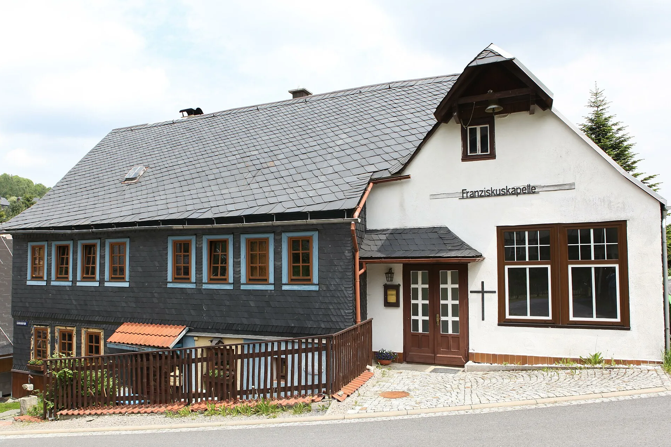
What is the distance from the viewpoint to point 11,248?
2677 cm

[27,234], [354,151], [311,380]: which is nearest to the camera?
[311,380]

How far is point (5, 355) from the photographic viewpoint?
19.3 m

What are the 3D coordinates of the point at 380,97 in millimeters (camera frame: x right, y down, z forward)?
(1495, -4189, 16688)

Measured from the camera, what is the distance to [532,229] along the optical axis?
11.3 meters

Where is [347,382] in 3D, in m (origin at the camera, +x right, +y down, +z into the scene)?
(0.22, 3.12, 9.88)

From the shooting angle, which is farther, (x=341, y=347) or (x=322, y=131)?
(x=322, y=131)

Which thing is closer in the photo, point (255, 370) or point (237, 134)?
point (255, 370)

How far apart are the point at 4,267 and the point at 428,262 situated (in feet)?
74.3

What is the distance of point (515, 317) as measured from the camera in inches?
447

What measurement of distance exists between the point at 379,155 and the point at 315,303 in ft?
13.9

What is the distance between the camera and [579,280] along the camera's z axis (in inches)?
431

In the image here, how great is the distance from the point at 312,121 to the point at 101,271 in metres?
8.17

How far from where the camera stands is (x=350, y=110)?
16408 mm

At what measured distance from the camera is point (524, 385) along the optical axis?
9590 millimetres

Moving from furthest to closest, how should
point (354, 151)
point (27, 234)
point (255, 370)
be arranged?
1. point (27, 234)
2. point (354, 151)
3. point (255, 370)

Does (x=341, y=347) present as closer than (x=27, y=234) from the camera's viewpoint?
Yes

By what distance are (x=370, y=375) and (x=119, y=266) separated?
347 inches

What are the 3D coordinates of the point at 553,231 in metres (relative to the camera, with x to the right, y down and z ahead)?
(4.78, 0.18, 11.11)

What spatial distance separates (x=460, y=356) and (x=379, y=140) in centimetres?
609

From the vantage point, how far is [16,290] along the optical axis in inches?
673

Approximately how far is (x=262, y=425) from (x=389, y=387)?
279 cm

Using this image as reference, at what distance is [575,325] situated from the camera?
35.6 feet
